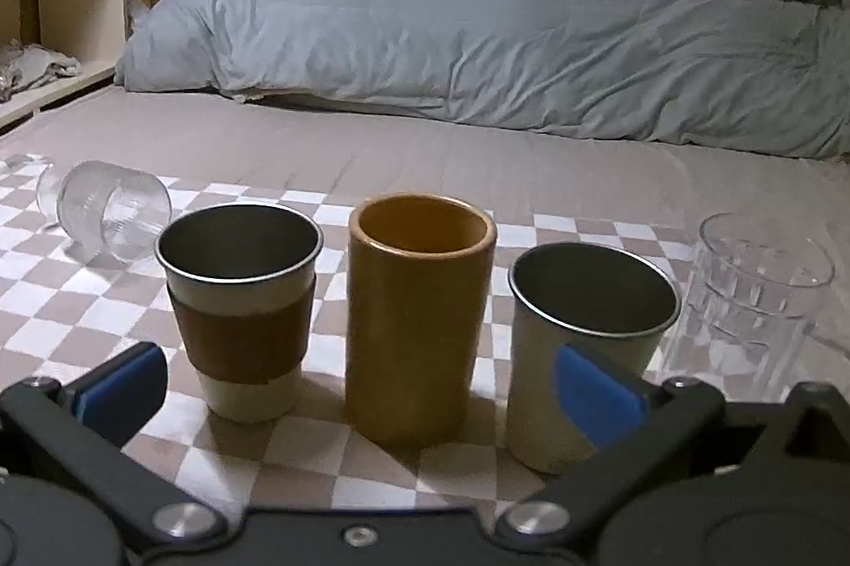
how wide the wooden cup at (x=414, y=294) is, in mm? roughly 62 millimetres
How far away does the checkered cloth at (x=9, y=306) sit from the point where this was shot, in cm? That's 38.7 centimetres.
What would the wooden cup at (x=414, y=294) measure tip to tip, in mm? Probably 133 millimetres.
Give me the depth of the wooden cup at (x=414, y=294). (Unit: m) 0.260 metres, roughly.
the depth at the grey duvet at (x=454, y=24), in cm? That's 110.6 centimetres.
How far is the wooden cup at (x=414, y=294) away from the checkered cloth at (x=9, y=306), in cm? It's about 31.6 centimetres.
